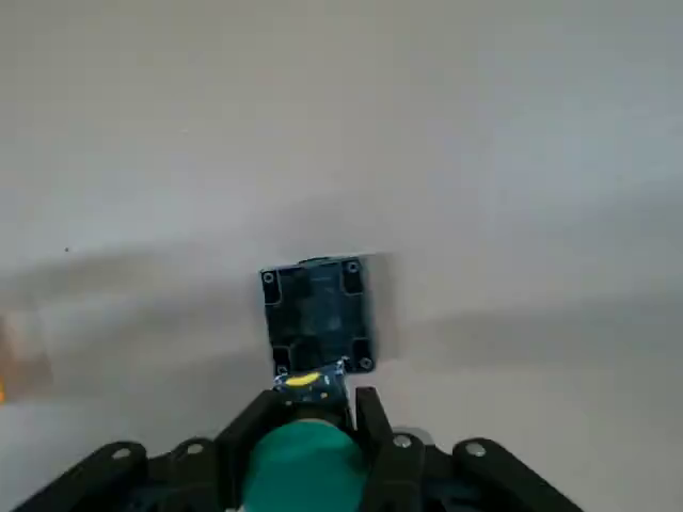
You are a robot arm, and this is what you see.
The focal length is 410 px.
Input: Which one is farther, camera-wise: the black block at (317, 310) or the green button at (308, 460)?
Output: black block
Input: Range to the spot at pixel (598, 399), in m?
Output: 0.279
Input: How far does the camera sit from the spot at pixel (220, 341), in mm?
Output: 323
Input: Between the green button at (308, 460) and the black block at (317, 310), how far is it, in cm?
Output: 16.0
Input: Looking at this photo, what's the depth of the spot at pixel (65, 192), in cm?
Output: 33.9
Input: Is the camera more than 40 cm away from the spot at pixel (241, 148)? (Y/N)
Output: N
